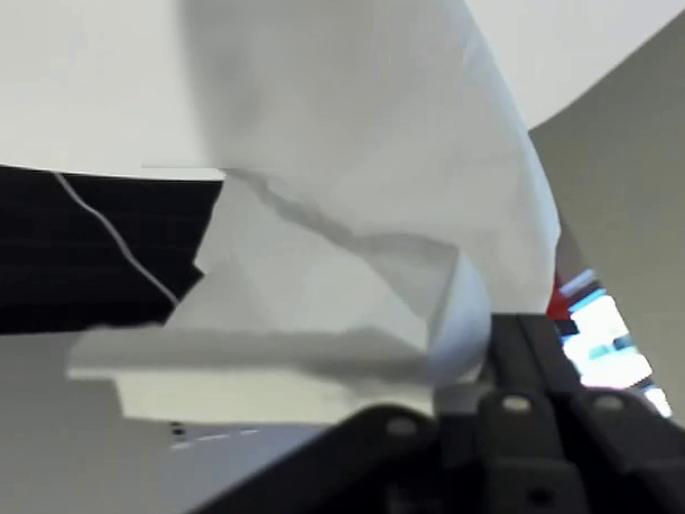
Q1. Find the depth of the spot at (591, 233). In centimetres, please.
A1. 259.3 cm

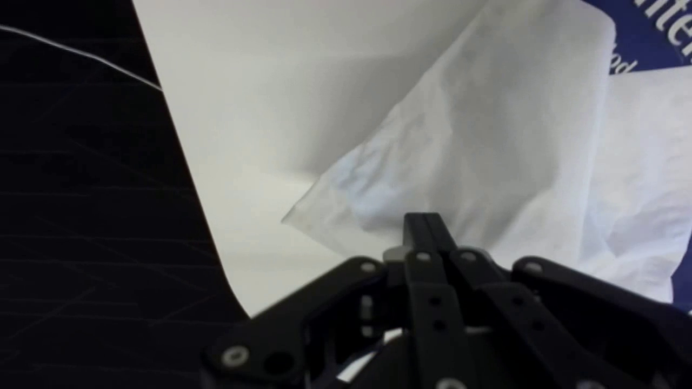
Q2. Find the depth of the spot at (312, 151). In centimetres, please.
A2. 24.2 cm

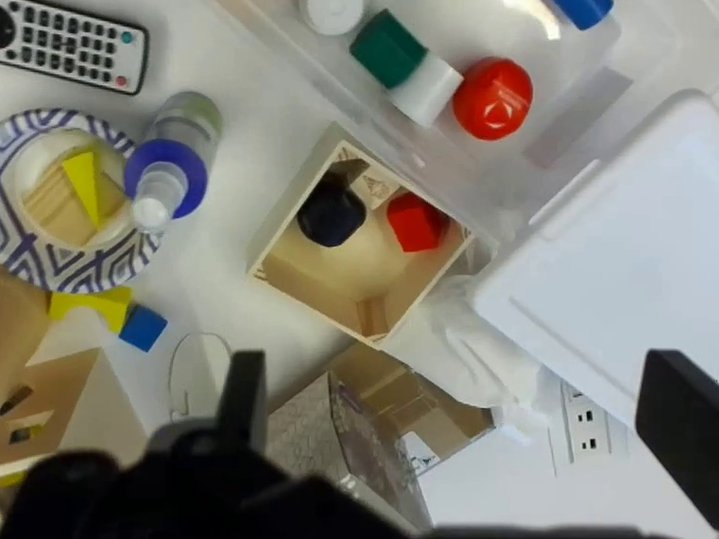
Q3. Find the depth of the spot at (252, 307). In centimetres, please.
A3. 60.9 cm

